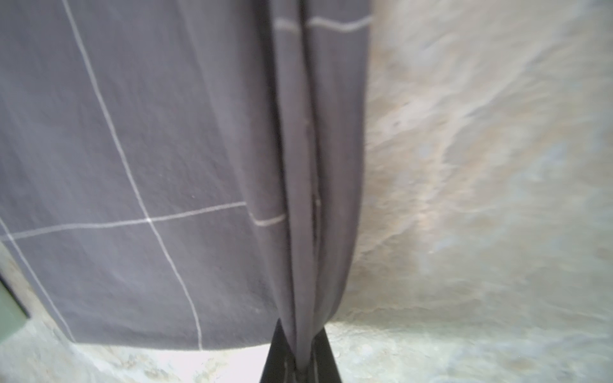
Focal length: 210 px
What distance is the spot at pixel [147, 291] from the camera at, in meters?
0.112 meters
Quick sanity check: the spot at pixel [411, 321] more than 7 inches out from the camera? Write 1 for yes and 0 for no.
0
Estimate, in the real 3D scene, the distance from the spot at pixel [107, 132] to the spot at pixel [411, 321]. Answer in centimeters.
14.0 centimeters
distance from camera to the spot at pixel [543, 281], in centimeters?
7.4 centimeters
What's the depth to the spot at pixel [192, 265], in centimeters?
9.7 centimeters
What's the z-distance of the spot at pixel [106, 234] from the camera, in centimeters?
9.8 centimeters
